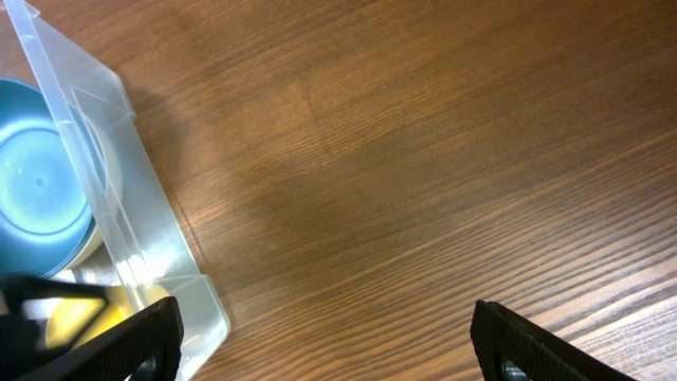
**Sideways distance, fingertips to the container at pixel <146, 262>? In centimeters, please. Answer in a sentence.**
It's 15.3cm to the left.

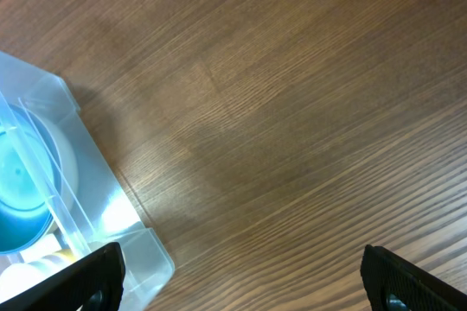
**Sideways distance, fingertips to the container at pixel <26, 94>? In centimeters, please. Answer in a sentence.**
It's 26.0cm to the left.

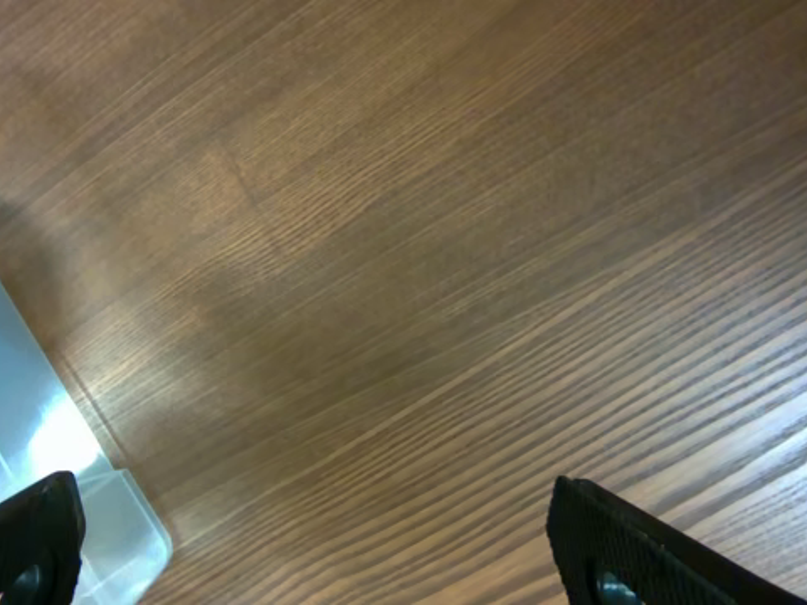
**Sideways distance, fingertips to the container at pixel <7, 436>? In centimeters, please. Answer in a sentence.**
It's 18.2cm to the left.

